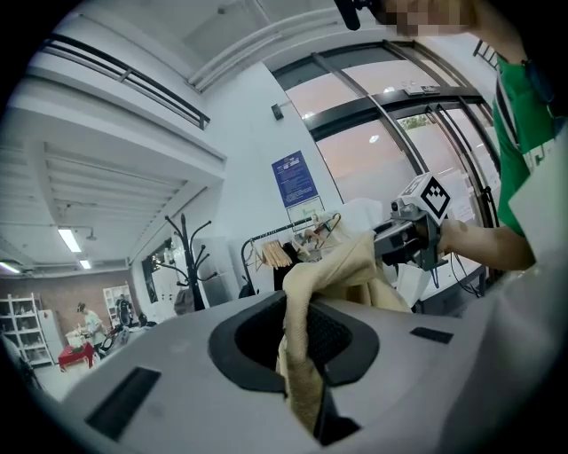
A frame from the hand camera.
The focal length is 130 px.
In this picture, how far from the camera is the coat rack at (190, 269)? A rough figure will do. about 626 millimetres
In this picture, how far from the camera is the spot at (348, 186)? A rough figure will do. about 1256 millimetres
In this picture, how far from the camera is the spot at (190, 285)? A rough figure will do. about 596 millimetres
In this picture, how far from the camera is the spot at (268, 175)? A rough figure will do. about 1222 millimetres
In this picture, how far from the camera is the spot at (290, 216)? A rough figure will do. about 1124 millimetres
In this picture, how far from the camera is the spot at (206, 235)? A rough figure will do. about 1512 millimetres
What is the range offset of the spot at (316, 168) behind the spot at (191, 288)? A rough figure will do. about 469 millimetres
